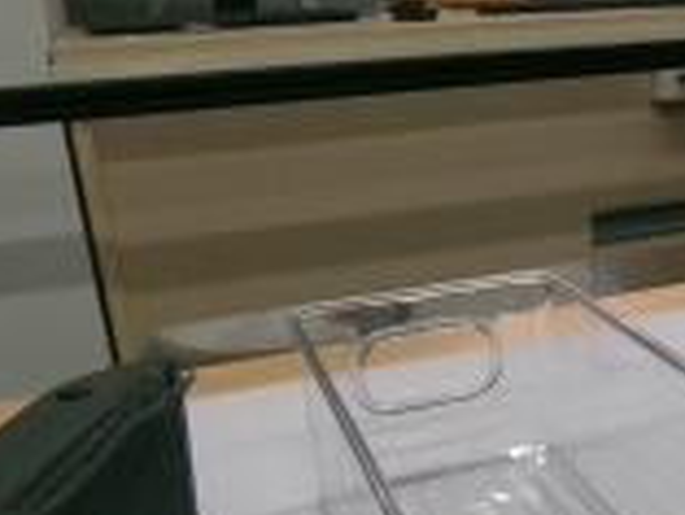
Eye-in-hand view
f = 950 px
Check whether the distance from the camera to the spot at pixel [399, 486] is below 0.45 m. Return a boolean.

True

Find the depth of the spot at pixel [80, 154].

1.45 m

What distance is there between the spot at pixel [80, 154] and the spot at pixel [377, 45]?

0.46 m

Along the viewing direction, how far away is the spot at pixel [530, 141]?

1.57 m

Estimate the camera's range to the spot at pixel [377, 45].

1.50 m

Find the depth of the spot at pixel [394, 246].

1.59 m

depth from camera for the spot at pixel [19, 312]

1.46 m

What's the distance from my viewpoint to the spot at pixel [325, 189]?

1.54 m

